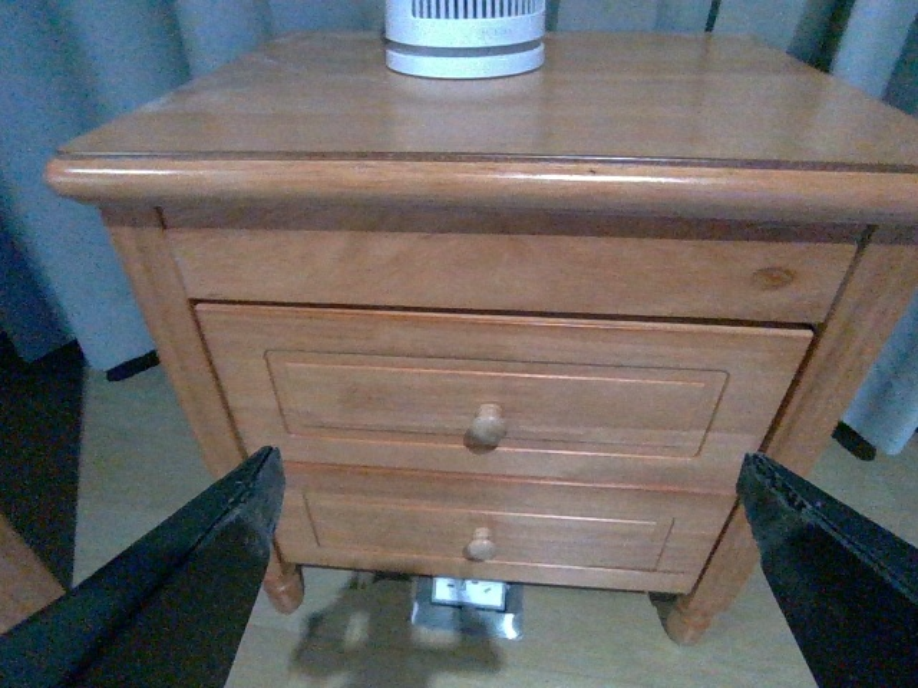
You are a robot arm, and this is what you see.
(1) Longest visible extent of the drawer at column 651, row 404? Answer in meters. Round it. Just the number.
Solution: 0.37
